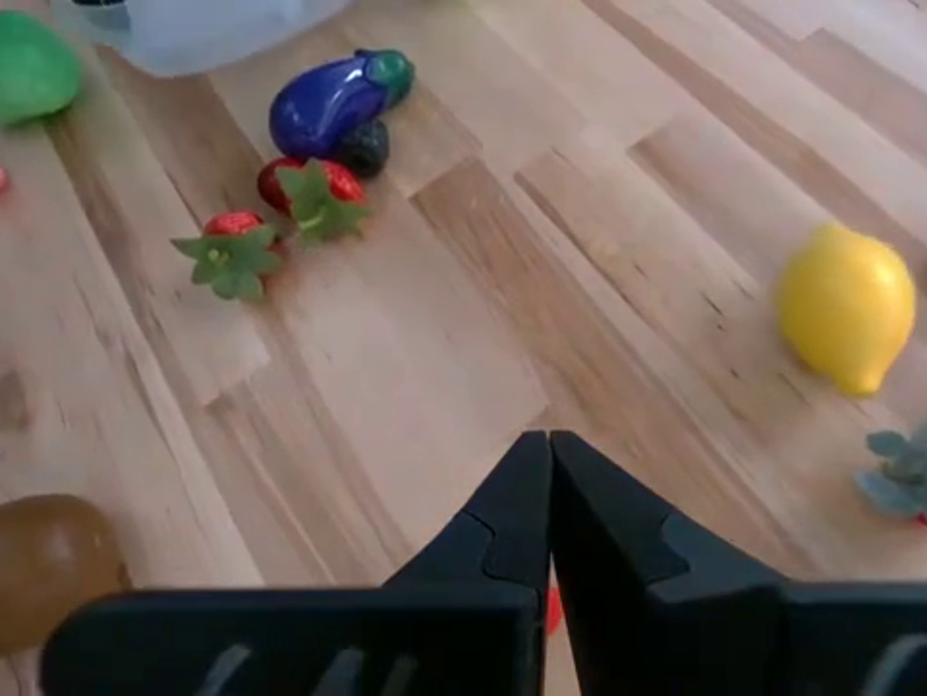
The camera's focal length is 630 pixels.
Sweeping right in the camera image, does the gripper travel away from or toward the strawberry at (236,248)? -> away from
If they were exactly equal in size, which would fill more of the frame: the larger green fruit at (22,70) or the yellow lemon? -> the yellow lemon
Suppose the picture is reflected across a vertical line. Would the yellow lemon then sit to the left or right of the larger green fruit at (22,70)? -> left
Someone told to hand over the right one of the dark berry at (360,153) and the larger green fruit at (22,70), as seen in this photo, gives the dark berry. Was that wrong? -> no
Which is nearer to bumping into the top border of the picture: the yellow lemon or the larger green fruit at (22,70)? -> the larger green fruit
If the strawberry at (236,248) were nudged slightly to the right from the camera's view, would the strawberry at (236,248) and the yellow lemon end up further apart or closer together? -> closer together
